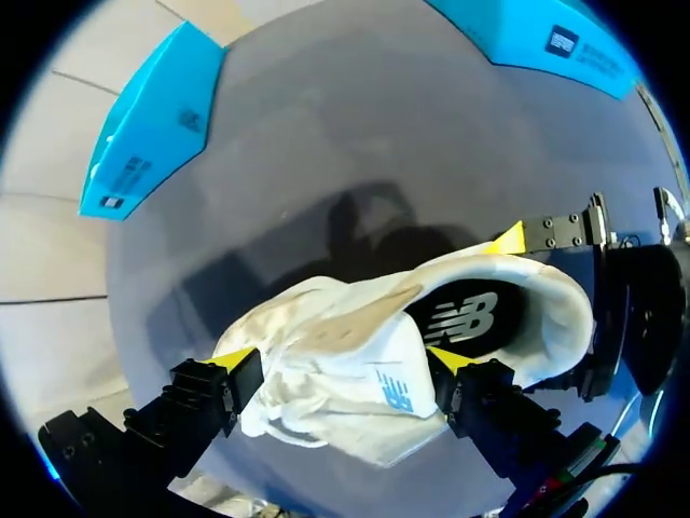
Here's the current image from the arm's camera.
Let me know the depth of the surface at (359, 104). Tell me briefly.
Estimated at 195mm.
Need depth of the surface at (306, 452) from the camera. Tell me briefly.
Roughly 212mm.
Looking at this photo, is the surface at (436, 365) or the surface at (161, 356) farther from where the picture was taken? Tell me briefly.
The surface at (161, 356) is further away.
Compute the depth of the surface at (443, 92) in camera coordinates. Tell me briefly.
I'd estimate 170mm.
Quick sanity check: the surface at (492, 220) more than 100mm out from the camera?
yes
